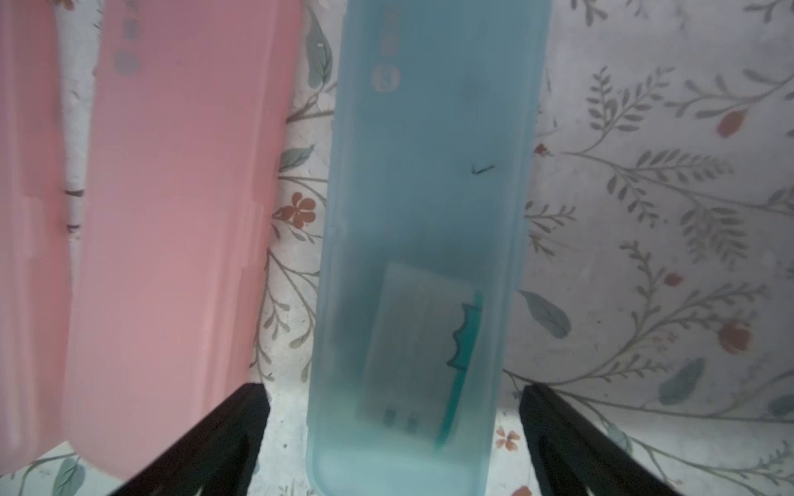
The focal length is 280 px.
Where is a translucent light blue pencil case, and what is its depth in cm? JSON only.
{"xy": [442, 67], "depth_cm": 12.0}
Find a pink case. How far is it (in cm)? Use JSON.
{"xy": [197, 67], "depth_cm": 12.9}
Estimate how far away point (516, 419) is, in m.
0.126
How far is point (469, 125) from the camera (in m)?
0.120
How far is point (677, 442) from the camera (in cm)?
12.0
